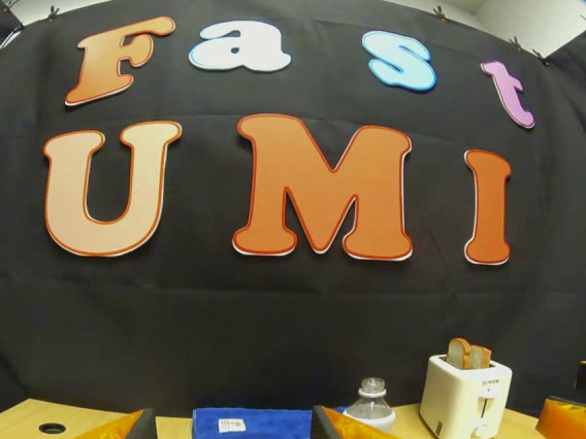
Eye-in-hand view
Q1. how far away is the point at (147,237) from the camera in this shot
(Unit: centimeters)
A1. The camera is 56.8cm from the point at (147,237).

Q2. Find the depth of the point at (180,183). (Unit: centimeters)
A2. Looks like 60.0cm.

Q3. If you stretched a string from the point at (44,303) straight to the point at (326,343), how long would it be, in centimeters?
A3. ~57.0cm

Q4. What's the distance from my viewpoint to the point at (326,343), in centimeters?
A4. Estimated at 58.7cm.

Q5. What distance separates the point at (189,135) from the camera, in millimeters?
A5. Its depth is about 622mm.

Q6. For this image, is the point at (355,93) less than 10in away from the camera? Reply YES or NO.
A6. NO

